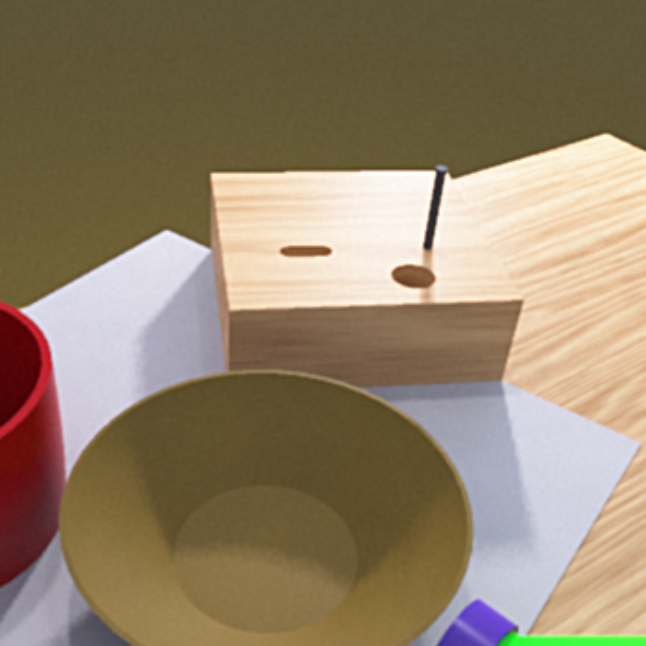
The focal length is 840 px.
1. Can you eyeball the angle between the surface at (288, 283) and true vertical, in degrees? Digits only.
90
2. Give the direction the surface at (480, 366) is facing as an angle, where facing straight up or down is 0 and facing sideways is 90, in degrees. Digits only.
90
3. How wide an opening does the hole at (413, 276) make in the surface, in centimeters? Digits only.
2.1
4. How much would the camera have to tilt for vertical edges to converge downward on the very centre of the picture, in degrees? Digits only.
54
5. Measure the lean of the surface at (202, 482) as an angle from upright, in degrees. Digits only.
52
